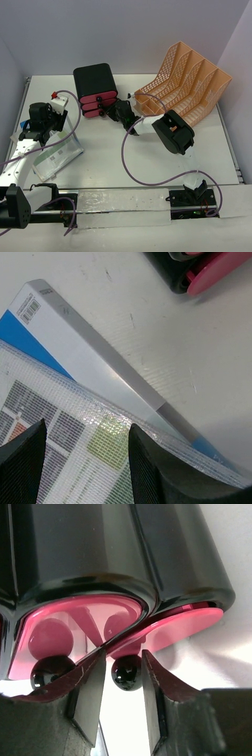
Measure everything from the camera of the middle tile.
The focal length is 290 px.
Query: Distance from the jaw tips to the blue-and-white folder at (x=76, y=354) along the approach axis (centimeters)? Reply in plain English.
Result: Looking down the gripper's axis, the fingertips are behind the blue-and-white folder at (x=76, y=354) by 12.9 centimeters.
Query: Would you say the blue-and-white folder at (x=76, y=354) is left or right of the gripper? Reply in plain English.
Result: With the gripper as reference, the blue-and-white folder at (x=76, y=354) sits to the left.
